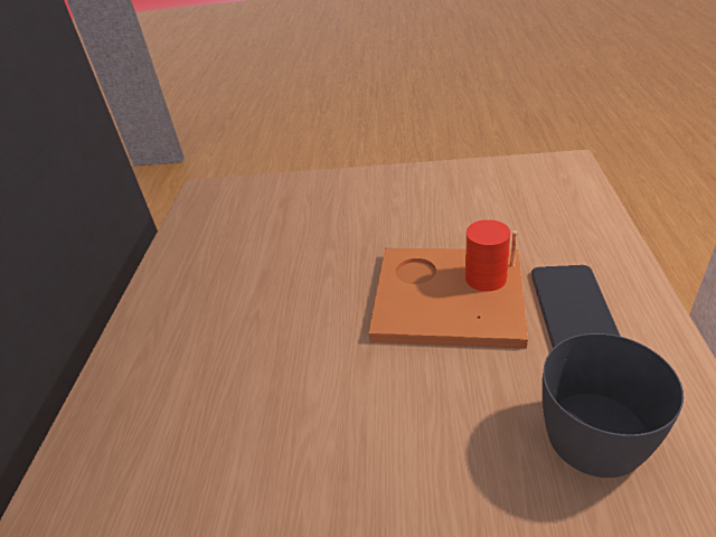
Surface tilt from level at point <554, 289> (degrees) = 0
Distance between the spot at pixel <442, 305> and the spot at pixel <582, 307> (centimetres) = 15
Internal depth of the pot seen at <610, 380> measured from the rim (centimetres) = 7
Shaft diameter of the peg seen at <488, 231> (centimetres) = 5
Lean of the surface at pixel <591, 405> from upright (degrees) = 90
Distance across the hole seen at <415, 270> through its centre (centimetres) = 5
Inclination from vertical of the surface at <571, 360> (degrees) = 6
